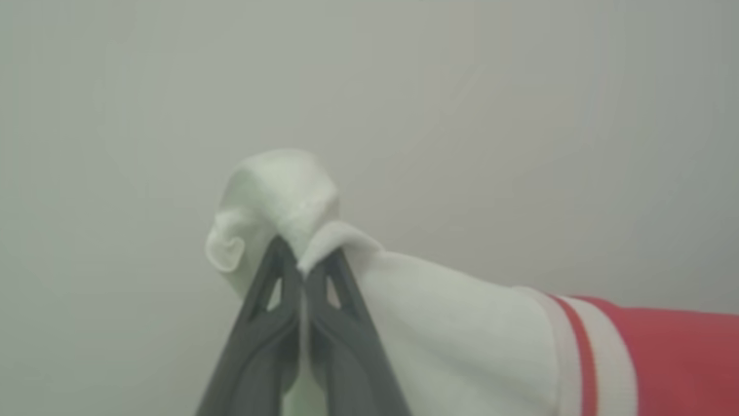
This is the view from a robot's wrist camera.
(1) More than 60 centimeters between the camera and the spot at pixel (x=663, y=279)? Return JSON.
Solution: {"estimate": false}
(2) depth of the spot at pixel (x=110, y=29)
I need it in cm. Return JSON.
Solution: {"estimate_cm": 28.9}
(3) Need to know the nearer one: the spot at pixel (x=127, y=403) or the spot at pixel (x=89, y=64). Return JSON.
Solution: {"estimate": "spot at pixel (x=89, y=64)"}
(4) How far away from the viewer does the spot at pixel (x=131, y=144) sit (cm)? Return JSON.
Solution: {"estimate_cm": 30.6}
